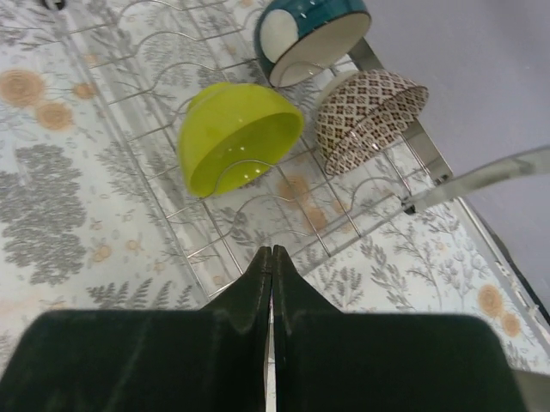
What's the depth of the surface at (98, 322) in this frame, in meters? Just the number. 0.033
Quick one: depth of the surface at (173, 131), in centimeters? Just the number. 35.4
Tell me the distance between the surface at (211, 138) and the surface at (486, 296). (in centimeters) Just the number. 39.5
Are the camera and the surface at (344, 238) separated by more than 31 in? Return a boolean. False
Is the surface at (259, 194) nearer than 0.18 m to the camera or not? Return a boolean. False
